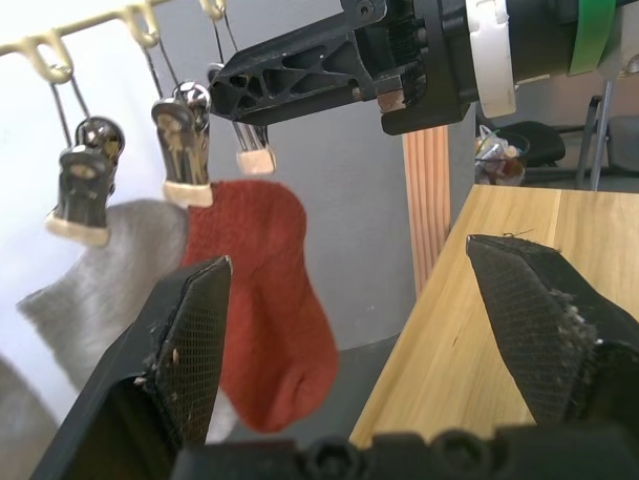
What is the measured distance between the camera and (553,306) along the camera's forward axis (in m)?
0.070

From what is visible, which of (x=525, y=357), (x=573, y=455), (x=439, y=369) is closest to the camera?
(x=573, y=455)

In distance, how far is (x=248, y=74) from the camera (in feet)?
0.478

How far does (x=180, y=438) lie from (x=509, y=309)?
0.223 feet

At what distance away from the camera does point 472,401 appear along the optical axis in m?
0.287

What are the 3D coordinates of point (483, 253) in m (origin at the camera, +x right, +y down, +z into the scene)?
(0.040, 0.003, 0.100)

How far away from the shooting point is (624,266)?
0.355m

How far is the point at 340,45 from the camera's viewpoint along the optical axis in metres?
0.133

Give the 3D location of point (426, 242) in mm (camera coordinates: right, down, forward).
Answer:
(128, 2, 494)

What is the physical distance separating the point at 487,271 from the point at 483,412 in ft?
0.739

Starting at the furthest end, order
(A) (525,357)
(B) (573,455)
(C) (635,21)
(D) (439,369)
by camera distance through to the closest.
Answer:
(D) (439,369) → (C) (635,21) → (A) (525,357) → (B) (573,455)

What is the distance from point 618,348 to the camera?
0.060 m

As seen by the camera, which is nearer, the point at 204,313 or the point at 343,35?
the point at 204,313

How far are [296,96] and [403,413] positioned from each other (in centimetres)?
23.4

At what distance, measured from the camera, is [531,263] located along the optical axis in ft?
0.261

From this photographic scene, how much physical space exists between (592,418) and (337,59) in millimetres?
120

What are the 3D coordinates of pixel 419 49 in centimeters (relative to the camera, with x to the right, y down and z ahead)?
(3.2, -6.2, 13.3)

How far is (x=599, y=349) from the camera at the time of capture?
0.062 metres

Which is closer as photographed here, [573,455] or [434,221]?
[573,455]

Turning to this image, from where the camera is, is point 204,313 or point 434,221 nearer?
point 204,313

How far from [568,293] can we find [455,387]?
25.2 centimetres

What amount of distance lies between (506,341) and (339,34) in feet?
0.342

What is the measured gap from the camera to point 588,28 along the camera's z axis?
120mm
